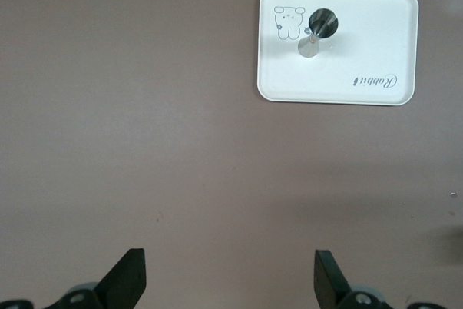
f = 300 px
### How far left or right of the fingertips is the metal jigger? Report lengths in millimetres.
Right 128 mm.

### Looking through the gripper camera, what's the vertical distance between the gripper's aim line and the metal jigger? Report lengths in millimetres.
Up 246 mm.

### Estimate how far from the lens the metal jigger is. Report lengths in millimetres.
Around 465 mm.

